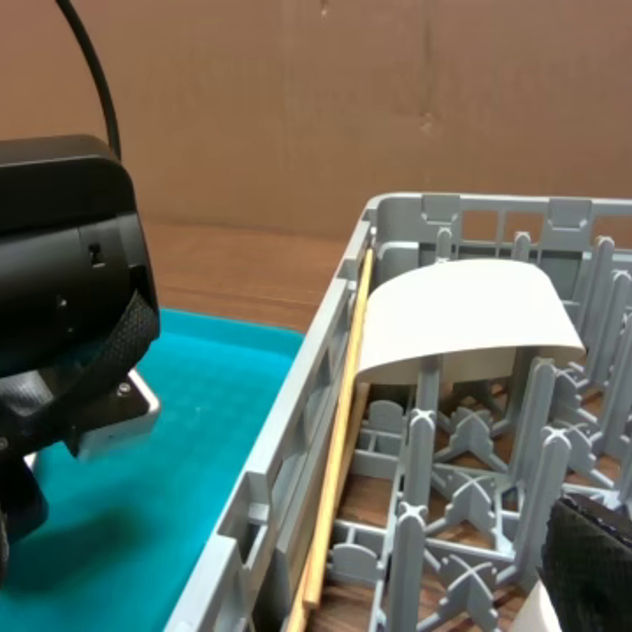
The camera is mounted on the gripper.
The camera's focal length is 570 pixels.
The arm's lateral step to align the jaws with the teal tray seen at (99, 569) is 89mm left.
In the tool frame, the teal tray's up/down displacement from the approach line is 167mm down.
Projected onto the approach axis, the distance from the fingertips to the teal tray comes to 136mm.
